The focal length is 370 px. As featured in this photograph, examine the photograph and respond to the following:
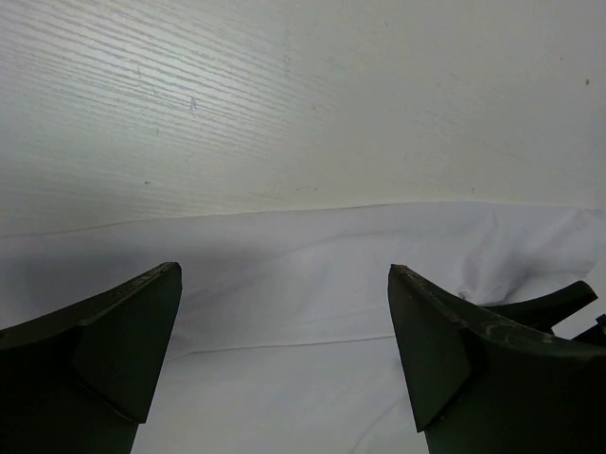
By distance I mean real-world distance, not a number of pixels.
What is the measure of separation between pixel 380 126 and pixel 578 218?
1.047 feet

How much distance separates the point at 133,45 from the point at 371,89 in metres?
0.157

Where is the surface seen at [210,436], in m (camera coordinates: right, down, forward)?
(-0.062, 0.150, 0.268)

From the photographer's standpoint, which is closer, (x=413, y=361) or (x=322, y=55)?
(x=413, y=361)

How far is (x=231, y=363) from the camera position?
10.33 inches

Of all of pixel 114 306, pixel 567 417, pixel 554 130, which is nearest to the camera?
pixel 567 417

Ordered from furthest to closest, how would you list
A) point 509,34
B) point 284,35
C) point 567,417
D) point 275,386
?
1. point 509,34
2. point 275,386
3. point 284,35
4. point 567,417

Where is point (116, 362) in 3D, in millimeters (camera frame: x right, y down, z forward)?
(-48, 35, 99)

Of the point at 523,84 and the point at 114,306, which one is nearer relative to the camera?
the point at 114,306

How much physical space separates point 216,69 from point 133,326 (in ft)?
0.529

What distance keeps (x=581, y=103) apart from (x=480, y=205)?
0.172 m

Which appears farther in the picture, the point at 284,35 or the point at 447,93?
the point at 447,93

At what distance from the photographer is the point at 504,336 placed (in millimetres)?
77

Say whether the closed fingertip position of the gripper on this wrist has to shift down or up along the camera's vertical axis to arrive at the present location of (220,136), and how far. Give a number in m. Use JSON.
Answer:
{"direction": "up", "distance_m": 0.073}

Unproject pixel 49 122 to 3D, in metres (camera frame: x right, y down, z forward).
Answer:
(-0.123, -0.054, 0.184)

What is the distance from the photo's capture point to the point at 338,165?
266mm

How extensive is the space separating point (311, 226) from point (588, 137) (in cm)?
35.5

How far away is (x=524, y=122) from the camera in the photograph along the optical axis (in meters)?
0.350

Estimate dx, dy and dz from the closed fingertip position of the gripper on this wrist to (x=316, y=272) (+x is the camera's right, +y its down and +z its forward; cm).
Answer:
(2.1, 1.5, 12.9)

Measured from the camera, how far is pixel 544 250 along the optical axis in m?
0.415

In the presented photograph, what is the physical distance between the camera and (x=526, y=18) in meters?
0.321

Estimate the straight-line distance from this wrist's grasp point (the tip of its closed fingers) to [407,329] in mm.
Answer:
53

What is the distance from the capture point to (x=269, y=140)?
0.783 ft

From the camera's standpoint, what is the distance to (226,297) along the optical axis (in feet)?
0.818

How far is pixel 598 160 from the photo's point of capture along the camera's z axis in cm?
42.5

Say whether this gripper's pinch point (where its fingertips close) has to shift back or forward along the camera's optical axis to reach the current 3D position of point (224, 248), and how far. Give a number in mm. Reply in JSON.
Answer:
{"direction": "forward", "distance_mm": 91}

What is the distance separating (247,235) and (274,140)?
64 millimetres
